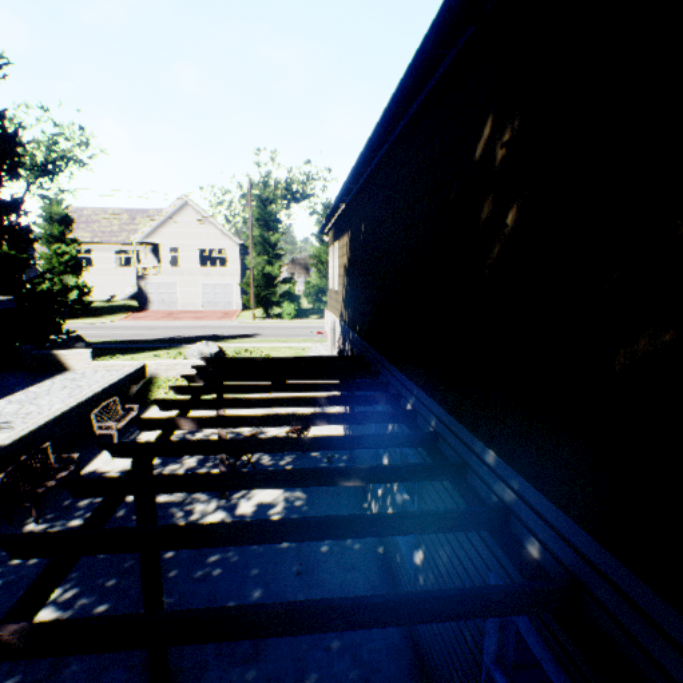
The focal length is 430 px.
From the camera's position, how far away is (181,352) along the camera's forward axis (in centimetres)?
2171

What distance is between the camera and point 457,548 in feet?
13.5

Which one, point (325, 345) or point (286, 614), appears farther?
point (325, 345)

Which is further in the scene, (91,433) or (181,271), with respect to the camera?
(181,271)

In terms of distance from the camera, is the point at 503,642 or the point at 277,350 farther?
the point at 277,350

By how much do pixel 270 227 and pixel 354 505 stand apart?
33.5 meters

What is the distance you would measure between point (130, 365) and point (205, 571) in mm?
13217

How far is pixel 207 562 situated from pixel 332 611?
613cm

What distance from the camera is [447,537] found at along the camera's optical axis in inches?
173

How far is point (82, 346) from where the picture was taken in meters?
20.1

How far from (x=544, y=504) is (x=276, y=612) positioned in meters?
1.75

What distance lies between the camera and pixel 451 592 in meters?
2.25

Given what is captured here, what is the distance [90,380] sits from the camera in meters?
16.2

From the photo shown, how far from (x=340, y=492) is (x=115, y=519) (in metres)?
4.71

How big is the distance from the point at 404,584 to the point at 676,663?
495 cm

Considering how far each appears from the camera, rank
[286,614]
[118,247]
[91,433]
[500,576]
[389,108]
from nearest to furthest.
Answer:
1. [286,614]
2. [500,576]
3. [389,108]
4. [91,433]
5. [118,247]

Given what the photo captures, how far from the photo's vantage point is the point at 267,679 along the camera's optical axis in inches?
202

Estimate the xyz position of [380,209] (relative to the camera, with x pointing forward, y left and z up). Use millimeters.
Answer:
(7702, -691, 2354)

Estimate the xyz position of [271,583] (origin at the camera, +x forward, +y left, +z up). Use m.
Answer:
(6.79, 1.13, -3.91)

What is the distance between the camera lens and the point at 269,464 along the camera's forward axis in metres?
11.2

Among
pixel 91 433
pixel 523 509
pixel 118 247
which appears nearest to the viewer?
pixel 523 509

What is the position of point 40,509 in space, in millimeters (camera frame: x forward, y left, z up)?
(8959, 6350, -3556)

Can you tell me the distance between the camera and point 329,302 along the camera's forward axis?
719 inches
